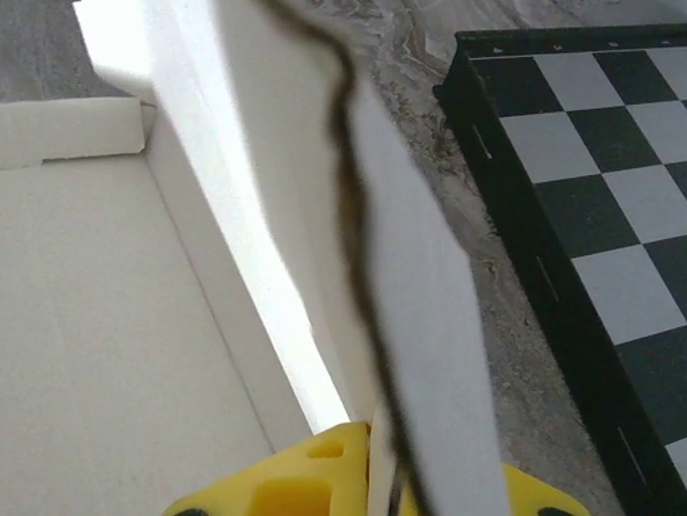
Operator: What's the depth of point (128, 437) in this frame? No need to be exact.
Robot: 18 cm
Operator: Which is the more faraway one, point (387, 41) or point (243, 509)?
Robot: point (387, 41)
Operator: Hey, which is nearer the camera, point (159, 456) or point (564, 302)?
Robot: point (159, 456)
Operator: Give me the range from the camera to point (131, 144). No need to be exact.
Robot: 24 cm
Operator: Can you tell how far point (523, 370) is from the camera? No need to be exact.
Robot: 24 cm
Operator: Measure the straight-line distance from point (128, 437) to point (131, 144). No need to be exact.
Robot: 13 cm
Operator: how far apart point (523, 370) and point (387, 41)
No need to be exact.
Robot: 21 cm
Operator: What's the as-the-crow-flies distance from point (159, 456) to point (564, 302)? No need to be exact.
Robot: 17 cm
